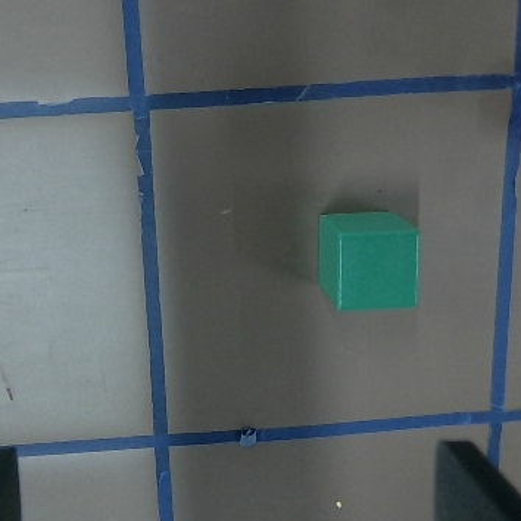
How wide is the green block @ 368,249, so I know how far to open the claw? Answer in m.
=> 0.061
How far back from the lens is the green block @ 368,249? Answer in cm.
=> 40.7
